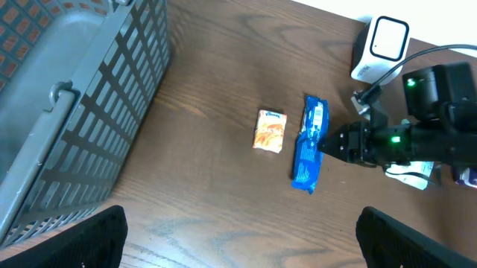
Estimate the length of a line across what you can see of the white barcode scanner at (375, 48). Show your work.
Physical span ≈ 10.4 cm
Edges: (355, 43), (404, 57)
Span in the image = √((404 - 355)² + (57 - 43)²) = 51 px
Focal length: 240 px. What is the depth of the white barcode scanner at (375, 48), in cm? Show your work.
Distance from the camera = focal length · physical span / span in the image = 240 · 10.4 / 51 = 48.9 cm
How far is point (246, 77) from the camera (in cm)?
50.8
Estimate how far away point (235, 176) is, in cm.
45.3
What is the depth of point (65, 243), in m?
0.067
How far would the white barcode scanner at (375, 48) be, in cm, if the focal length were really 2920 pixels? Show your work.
Distance from the camera = focal length · physical span / span in the image = 2920 · 10.4 / 51 = 595.5 cm
